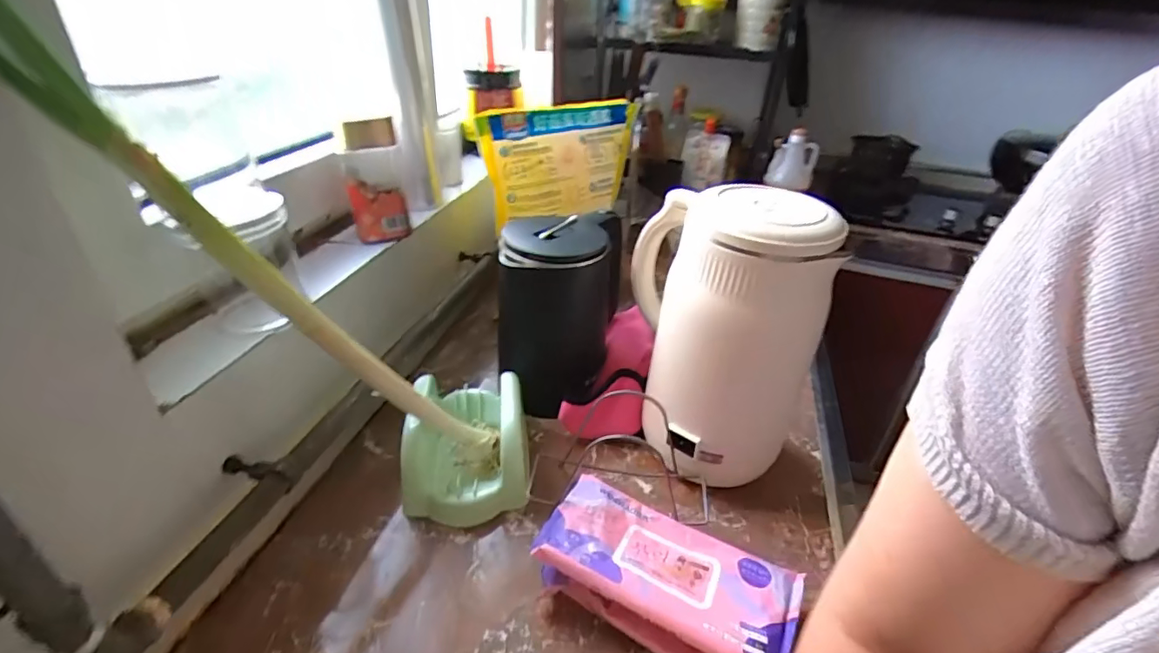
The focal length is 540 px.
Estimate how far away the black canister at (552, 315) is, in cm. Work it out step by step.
Edges: (556, 215), (556, 418)
Actual size ≈ 25.5 cm
Apparent size = 418 − 215 = 203 px
Distance = focal length × actual size / apparent size = 540 × 25.5 / 203 = 67.8 cm
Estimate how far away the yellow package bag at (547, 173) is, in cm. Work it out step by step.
Edges: (477, 143), (631, 143)
Actual size ≈ 22.7 cm
Apparent size = 631 − 477 = 154 px
Distance = focal length × actual size / apparent size = 540 × 22.7 / 154 = 79.6 cm
